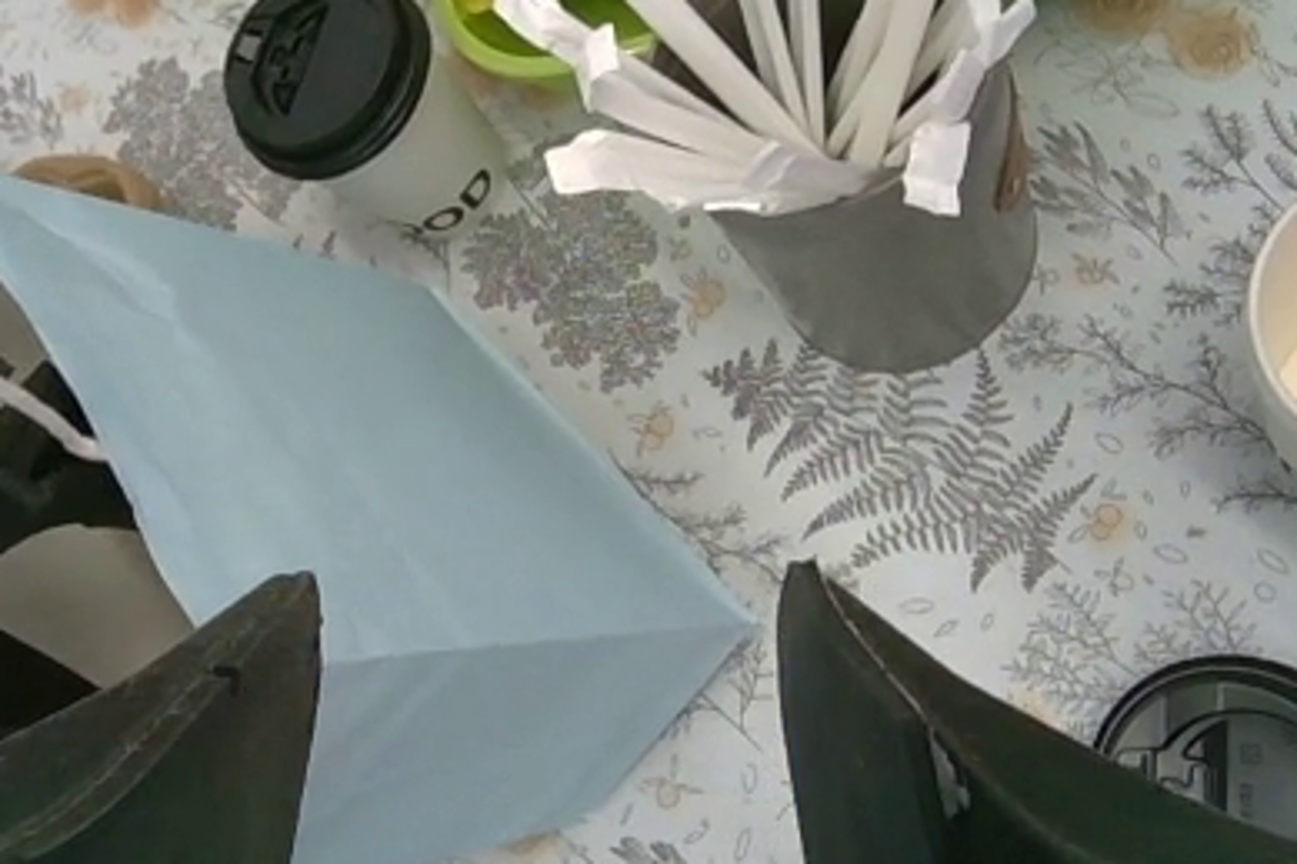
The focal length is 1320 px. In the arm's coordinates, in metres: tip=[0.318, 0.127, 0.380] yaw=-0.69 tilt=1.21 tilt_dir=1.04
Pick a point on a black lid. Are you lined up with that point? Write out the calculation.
Black lid: at (335, 51)
Going straight down, the gripper lands at: (963, 768)
Gap right in the picture: about -0.200 m
Gap up in the picture: about 0.273 m
Picture right, in the arm's axes = (cos(yaw), sin(yaw)) = (cos(-0.69), sin(-0.69)) = (0.771, -0.637)
Picture up, in the arm's axes = (-sin(yaw), cos(yaw)) = (0.637, 0.771)
Move = gap right * picture right + gap up * picture up = -0.200 * (0.771, -0.637) + 0.273 * (0.637, 0.771) = (0.020, 0.338) m
New position = tip + move = (0.318, 0.127) + (0.020, 0.338) = (0.338, 0.465) m
Distance to move = sqrt(0.020^2 + 0.338^2) = 0.339 m
Lined up (within 0.02 m)? 0.339 >= 0.02, so no
